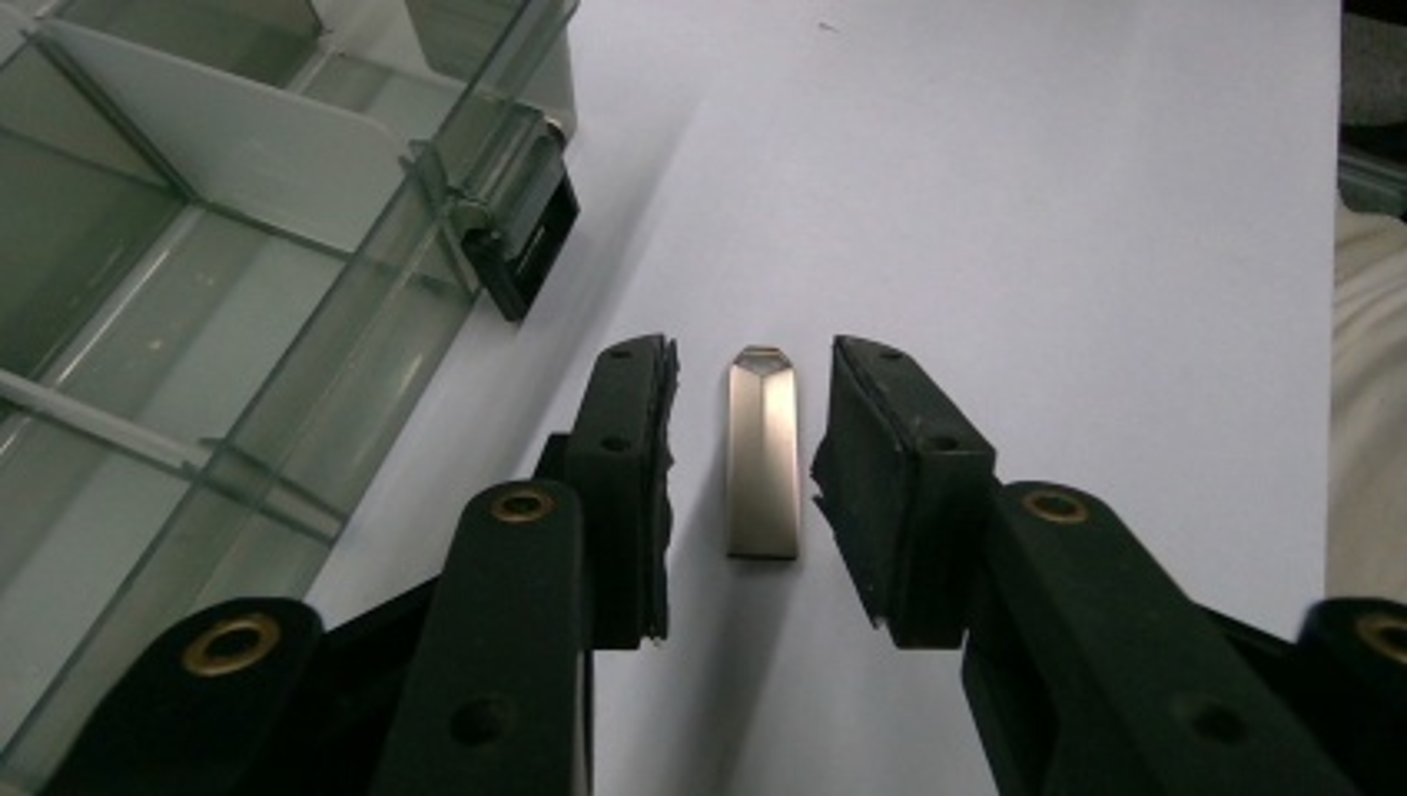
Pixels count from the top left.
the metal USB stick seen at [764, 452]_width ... 1.3 cm.
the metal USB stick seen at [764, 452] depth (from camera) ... 12.9 cm.
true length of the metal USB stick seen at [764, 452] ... 3.9 cm.
